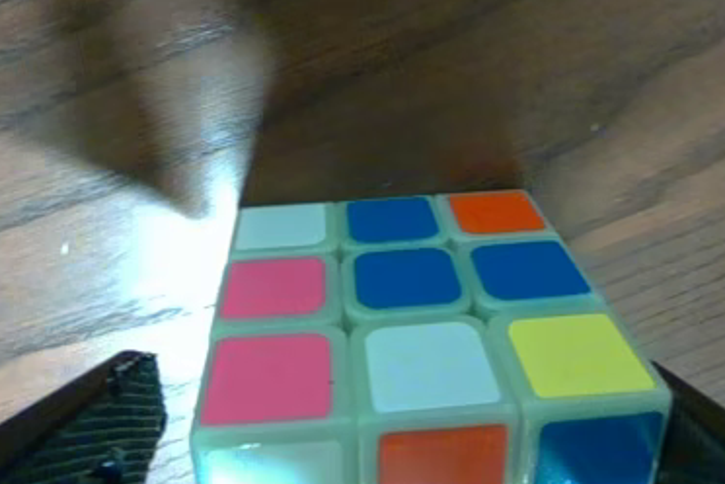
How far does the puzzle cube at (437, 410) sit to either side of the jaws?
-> 0.3 inches to the right.
